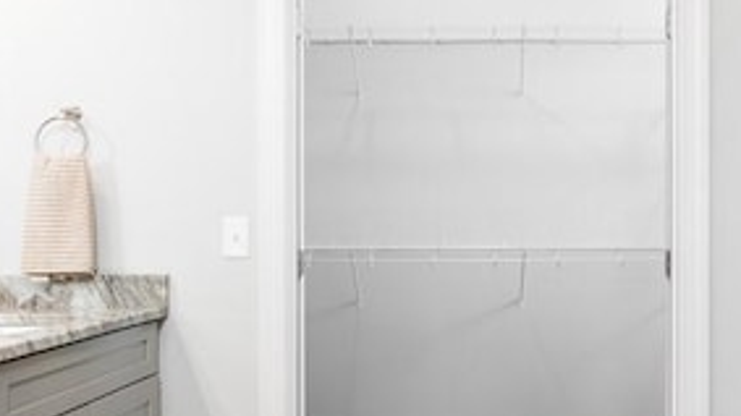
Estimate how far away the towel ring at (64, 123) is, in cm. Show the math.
Opposite edges: (33, 133), (88, 133)
Actual size ≈ 16.5 cm
Size in pixels = 88 - 33 = 55 px
Focal length ≈ 860 px
Depth = focal length × actual size / size in pixels = 860 × 16.5 / 55 = 258.0 cm
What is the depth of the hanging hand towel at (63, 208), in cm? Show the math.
Opposite edges: (57, 154), (57, 277)
Actual size ≈ 35.0 cm
Size in pixels = 277 - 154 = 123 px
Depth = focal length × actual size / size in pixels = 860 × 35.0 / 123 = 244.7 cm
